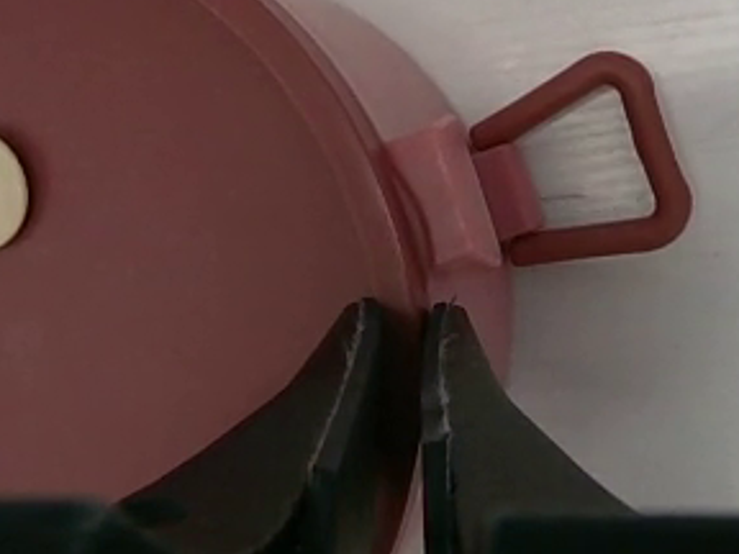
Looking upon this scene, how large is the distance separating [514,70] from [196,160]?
7.6 cm

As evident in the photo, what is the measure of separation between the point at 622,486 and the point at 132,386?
10.0 cm

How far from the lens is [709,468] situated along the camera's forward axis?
19.8 cm

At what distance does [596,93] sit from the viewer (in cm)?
19.8

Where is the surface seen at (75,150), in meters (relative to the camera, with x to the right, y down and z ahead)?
(-0.048, -0.021, 0.167)

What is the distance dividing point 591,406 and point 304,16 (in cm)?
9.9

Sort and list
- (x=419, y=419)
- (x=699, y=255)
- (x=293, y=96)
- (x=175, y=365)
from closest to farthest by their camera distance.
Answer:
(x=419, y=419)
(x=293, y=96)
(x=175, y=365)
(x=699, y=255)

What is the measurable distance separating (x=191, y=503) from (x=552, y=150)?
0.461 feet

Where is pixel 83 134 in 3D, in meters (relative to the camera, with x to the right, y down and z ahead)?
(-0.046, -0.023, 0.166)

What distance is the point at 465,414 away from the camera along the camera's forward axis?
0.100 m

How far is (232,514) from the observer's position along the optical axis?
0.076m

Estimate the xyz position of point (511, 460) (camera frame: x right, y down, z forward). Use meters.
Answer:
(0.013, 0.016, 0.088)

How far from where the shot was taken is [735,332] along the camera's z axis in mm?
194

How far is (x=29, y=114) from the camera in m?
0.169

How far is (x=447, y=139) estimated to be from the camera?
156 millimetres

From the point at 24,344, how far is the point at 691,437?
126 millimetres

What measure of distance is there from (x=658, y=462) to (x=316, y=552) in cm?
15.4

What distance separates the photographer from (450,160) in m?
0.156

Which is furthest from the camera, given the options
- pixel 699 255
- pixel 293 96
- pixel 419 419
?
pixel 699 255

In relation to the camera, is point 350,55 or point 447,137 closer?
point 447,137

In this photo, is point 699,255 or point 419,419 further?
point 699,255

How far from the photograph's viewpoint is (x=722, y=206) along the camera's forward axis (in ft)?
0.633

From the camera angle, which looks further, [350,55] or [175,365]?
[350,55]
